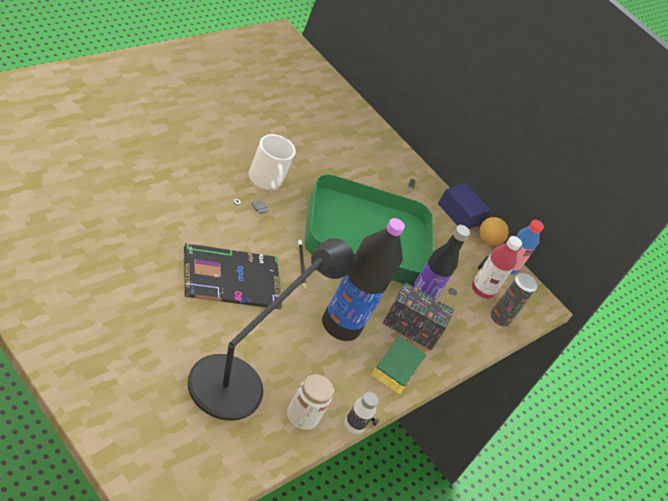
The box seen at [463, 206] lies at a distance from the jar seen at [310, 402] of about 0.79m.
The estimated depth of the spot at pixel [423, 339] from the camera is 2.14m.
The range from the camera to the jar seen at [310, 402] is 1.84m.
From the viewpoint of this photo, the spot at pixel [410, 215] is 2.42m away.
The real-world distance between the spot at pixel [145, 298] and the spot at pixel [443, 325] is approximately 0.61m.
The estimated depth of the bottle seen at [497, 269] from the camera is 2.25m.
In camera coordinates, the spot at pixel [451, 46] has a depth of 2.56m.
